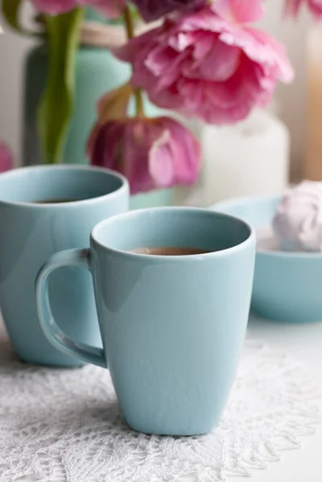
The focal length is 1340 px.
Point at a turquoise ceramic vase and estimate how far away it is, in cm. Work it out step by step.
Location: (84, 108)
Opposite edges: (39, 44), (141, 206)
Apparent span = √((141 − 39)² + (206 − 44)²) = 191 px
Real span ≈ 15.1 cm
Distance from the camera = focal length × real span / apparent span = 1340 × 15.1 / 191 = 105.9 cm
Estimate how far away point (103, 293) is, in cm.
71.1
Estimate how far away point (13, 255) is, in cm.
78.2
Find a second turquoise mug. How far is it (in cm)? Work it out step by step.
Location: (163, 313)
Opposite edges: (158, 209), (170, 434)
Apparent span = √((170 − 158)² + (434 − 209)²) = 225 px
Real span ≈ 12.0 cm
Distance from the camera = focal length × real span / apparent span = 1340 × 12.0 / 225 = 71.5 cm
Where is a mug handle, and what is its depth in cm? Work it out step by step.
Location: (47, 311)
Opposite edges: (54, 255), (72, 356)
Apparent span = √((72 − 54)² + (356 − 255)²) = 103 px
Real span ≈ 5.7 cm
Distance from the camera = focal length × real span / apparent span = 1340 × 5.7 / 103 = 74.2 cm
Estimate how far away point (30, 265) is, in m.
0.781
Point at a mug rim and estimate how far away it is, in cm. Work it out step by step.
Location: (171, 257)
Opposite edges: (90, 234), (254, 234)
Apparent span = 254 − 90 = 164 px
Real span ≈ 8.5 cm
Distance from the camera = focal length × real span / apparent span = 1340 × 8.5 / 164 = 69.5 cm
